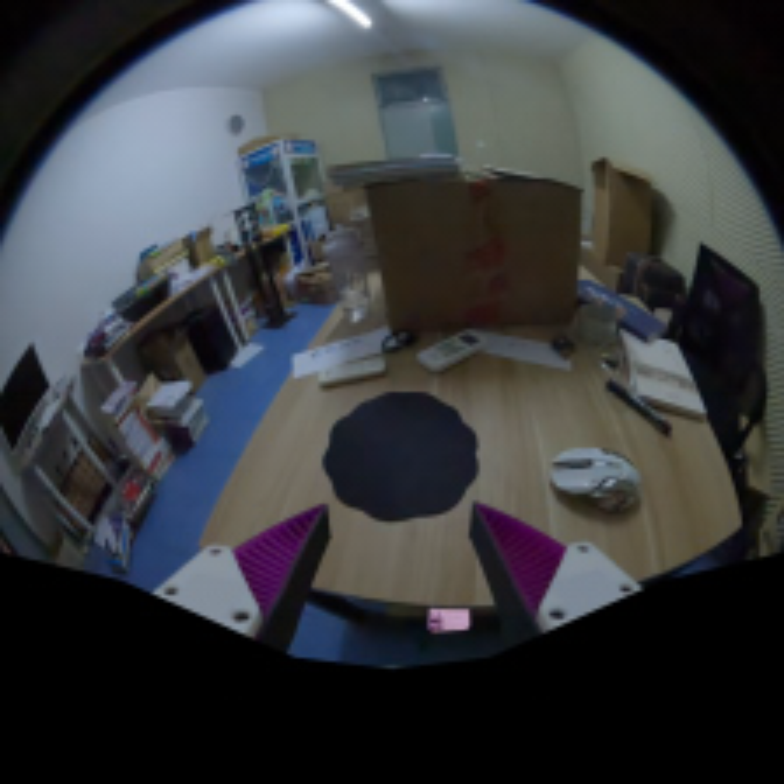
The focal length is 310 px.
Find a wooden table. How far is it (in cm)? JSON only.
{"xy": [526, 421], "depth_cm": 40.2}
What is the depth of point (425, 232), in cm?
49.4
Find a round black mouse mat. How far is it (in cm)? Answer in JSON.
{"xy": [404, 453], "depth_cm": 39.4}
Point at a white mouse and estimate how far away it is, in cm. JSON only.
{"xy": [593, 477], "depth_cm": 27.6}
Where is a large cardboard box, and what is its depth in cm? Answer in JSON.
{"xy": [470, 246], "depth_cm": 50.3}
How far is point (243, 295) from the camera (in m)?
2.637
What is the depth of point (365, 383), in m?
0.526
